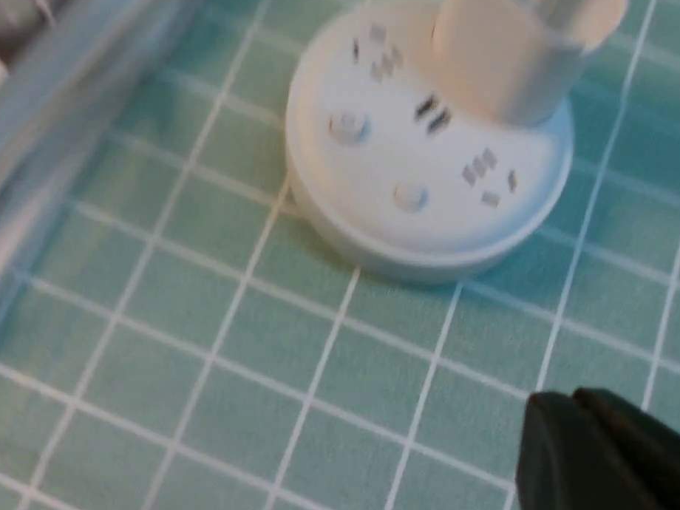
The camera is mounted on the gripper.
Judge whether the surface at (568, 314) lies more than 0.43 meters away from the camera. No
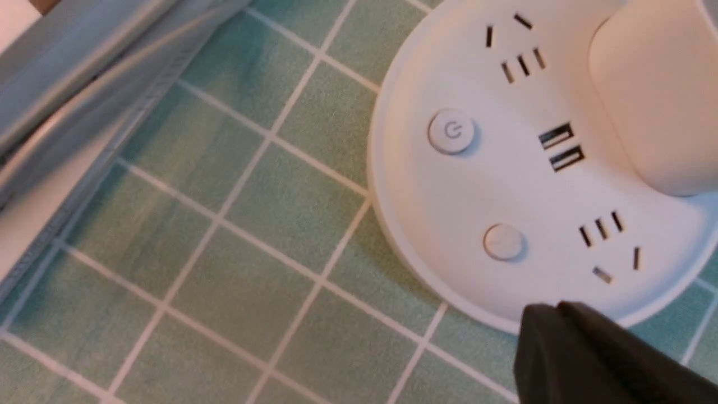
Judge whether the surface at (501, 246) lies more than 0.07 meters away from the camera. Yes
